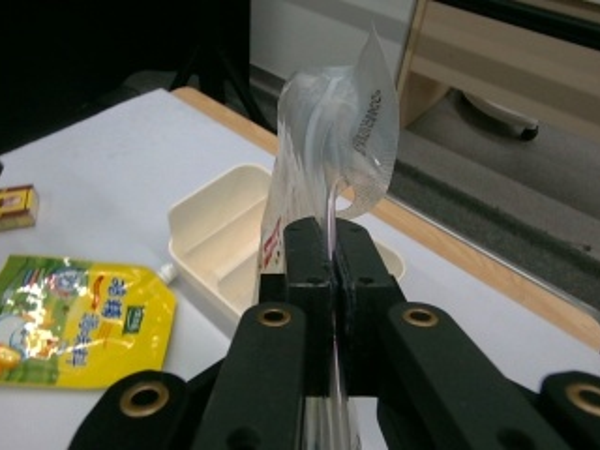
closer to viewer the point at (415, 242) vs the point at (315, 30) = the point at (415, 242)
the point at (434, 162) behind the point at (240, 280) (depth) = 119 cm
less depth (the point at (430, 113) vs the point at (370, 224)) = the point at (370, 224)
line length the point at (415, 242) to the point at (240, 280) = 24 cm
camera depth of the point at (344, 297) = 8 cm
